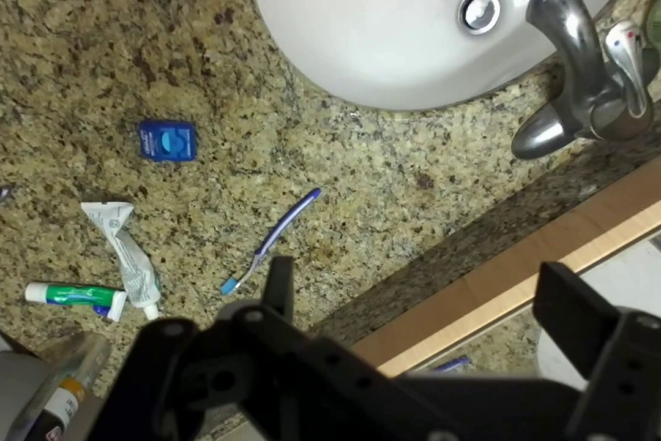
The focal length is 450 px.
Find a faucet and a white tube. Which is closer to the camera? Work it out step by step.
Faucet: at (601, 109), depth ≈ 40.8 cm
White tube: at (108, 213), depth ≈ 51.3 cm
Depths: 40.8 < 51.3
Closer to the camera: faucet
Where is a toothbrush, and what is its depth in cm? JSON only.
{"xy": [231, 285], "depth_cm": 57.3}
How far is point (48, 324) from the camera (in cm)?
59.6
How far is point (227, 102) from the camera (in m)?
0.47
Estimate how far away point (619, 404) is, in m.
0.08
